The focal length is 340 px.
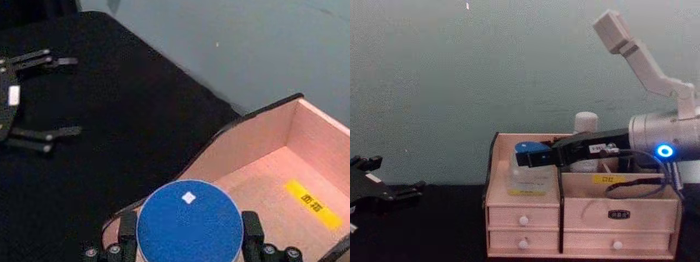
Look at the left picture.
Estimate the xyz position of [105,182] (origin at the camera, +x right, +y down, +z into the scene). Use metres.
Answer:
(-0.080, 0.060, 0.395)

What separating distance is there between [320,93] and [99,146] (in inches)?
10.64

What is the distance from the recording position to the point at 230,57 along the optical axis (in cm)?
47.2

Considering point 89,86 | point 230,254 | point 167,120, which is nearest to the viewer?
point 230,254

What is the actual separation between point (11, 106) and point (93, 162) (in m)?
0.147

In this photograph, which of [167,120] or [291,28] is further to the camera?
[167,120]

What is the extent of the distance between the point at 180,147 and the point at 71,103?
0.615 feet

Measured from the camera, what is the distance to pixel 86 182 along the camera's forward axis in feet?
1.299

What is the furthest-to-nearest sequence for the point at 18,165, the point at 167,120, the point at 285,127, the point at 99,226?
the point at 167,120 → the point at 18,165 → the point at 99,226 → the point at 285,127

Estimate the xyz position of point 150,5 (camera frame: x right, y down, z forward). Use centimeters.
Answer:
(-4.2, -22.2, 59.2)

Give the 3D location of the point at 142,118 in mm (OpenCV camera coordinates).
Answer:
(-46, -17, 482)

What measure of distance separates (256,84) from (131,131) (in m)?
0.178

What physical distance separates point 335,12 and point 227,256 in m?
0.267

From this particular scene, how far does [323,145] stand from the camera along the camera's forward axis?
27.7cm

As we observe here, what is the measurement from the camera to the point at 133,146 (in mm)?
440

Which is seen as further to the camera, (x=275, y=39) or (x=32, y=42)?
(x=32, y=42)

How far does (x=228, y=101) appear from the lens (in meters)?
0.515

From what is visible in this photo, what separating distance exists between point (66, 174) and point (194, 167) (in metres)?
0.203

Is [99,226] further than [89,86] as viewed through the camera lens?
No

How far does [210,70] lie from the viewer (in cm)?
52.5

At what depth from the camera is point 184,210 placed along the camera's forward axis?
0.156 meters

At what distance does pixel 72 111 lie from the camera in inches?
19.47

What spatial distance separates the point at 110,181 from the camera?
15.63 inches
